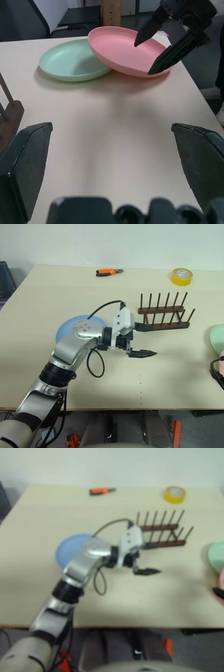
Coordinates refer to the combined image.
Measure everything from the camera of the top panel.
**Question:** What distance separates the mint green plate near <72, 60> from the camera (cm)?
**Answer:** 43.9 centimeters

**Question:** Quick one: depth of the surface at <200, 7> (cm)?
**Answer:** 22.4 centimeters

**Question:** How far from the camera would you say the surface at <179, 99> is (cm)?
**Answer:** 32.7 centimeters

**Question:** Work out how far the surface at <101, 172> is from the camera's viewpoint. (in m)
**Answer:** 0.223 meters

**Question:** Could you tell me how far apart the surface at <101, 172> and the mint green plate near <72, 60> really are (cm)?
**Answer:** 30.3 centimeters

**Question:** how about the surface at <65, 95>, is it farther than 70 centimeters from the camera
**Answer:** No

